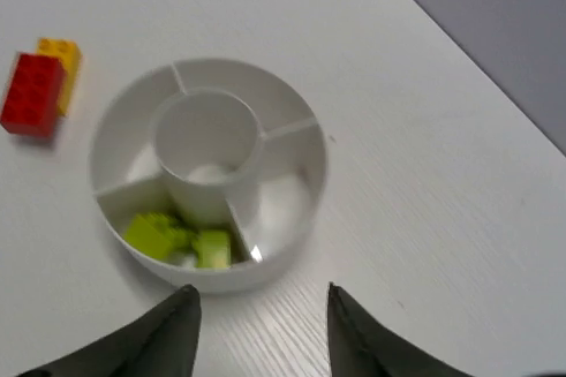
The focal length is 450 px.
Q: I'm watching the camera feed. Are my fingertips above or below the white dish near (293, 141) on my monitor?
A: below
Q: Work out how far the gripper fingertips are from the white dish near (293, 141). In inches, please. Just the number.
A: 6.9
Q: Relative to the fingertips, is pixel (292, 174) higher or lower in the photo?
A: higher
